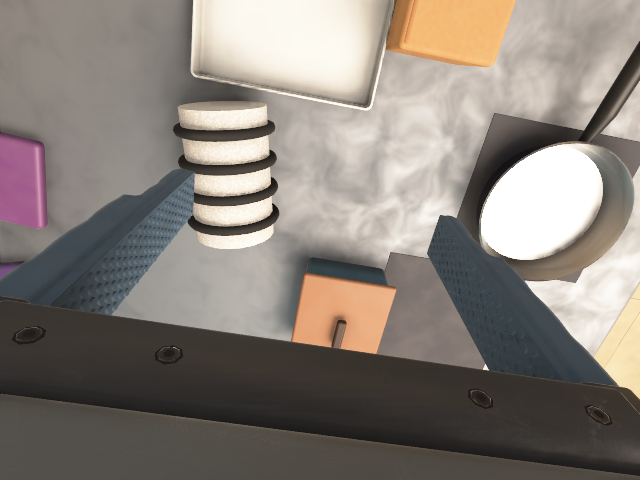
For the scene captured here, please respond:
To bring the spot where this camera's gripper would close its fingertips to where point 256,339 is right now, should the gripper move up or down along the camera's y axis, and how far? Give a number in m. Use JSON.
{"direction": "down", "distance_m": 0.034}

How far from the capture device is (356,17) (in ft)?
1.503

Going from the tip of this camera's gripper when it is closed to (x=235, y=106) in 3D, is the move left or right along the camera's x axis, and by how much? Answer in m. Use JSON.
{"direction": "left", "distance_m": 0.093}

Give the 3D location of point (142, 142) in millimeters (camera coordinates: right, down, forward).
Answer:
(-239, -131, 524)

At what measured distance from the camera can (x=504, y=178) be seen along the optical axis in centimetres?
53.8

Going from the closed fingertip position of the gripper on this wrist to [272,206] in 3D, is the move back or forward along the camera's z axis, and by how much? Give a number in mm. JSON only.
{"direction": "forward", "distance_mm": 311}

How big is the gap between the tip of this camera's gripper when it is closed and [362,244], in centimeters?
38.7

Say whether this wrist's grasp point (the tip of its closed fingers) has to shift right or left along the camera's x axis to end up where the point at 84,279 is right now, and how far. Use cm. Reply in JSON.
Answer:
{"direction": "left", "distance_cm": 6.2}

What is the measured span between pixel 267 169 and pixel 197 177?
8.2 centimetres

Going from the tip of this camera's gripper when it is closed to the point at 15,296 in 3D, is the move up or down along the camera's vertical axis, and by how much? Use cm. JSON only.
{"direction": "down", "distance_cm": 2.7}

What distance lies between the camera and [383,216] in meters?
0.569

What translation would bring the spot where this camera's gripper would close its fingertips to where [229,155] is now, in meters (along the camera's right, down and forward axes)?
(-0.097, -0.078, 0.218)

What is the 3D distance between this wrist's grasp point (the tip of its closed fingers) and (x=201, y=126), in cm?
26.2

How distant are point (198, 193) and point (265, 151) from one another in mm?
92

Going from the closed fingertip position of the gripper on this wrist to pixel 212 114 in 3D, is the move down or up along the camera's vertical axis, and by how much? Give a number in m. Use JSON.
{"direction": "up", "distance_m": 0.117}

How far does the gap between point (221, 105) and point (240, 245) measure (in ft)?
0.538

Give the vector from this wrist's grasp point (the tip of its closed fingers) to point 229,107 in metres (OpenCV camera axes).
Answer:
(-0.098, -0.133, 0.224)

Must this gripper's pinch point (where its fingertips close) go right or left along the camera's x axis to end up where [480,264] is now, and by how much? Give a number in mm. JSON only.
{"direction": "right", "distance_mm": 67}

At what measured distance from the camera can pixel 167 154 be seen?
531mm

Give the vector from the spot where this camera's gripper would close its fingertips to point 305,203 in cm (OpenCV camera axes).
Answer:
(-1.9, -3.9, 35.3)
